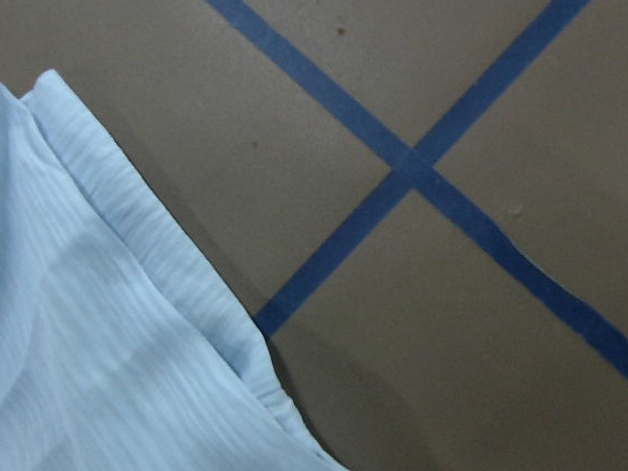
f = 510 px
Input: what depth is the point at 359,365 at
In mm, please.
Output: 182 mm.
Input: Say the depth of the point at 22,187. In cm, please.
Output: 21.1 cm.
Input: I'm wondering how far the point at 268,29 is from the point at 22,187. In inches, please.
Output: 4.7 in.
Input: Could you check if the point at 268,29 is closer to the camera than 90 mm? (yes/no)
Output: No.
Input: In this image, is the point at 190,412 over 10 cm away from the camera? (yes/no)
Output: Yes.
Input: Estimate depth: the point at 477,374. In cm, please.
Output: 17.3 cm.
